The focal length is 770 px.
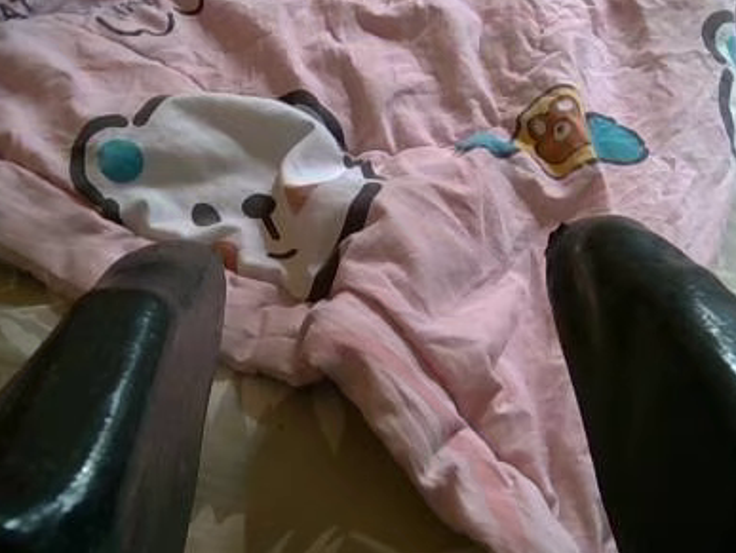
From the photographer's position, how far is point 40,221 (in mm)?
447

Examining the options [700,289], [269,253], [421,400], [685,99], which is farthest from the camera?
[685,99]

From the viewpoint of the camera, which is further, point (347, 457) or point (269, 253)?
point (269, 253)

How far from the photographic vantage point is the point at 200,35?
55.6 cm

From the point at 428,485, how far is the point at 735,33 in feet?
1.373

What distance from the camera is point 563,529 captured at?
0.336 metres

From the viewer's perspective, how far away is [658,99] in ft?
1.704

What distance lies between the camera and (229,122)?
489 millimetres

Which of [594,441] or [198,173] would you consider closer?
[594,441]

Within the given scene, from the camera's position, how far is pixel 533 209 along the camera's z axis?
460mm

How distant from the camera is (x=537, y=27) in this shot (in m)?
0.555

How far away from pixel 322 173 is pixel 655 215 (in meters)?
0.203

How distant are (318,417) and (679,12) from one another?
1.318 feet

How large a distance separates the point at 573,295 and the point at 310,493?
1.021 feet

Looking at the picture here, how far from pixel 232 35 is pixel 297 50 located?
53mm

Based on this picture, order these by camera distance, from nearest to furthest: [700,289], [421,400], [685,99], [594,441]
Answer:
1. [700,289]
2. [594,441]
3. [421,400]
4. [685,99]

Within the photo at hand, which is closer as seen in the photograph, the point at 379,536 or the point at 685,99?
the point at 379,536

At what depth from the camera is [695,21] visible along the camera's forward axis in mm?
546

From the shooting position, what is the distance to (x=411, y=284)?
0.388 m

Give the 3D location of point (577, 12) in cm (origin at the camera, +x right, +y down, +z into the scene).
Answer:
(15.8, -20.1, 57.1)

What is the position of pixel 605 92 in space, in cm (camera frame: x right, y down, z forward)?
(16.4, -12.8, 52.3)

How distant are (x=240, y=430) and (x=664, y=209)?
281mm

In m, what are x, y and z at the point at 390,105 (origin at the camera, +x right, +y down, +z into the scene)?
(0.015, -0.118, 0.519)
